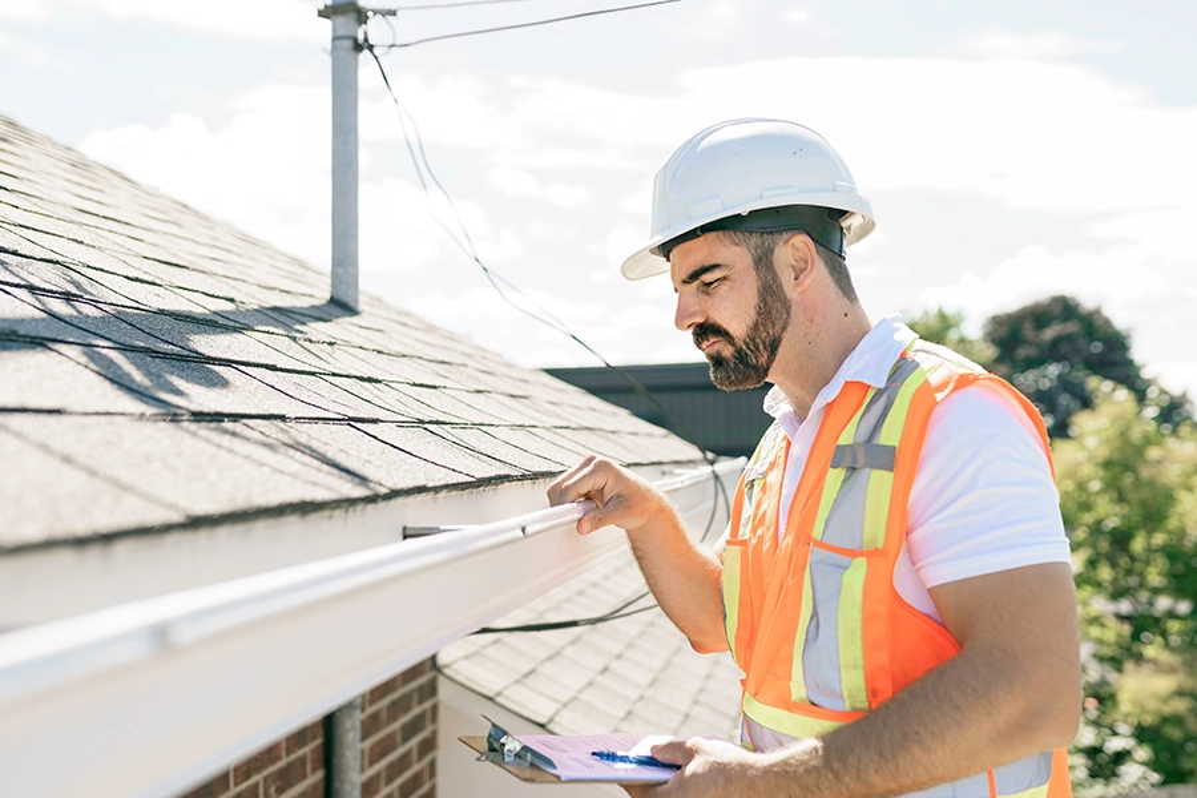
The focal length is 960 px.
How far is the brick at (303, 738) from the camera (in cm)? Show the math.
Opposite edges: (283, 740), (323, 739)
Physical size ≈ 14.8 cm
Apparent size = √((323 − 283)² + (740 − 739)²) = 40 px
Depth = focal length × physical size / apparent size = 960 × 14.8 / 40 = 355.2 cm
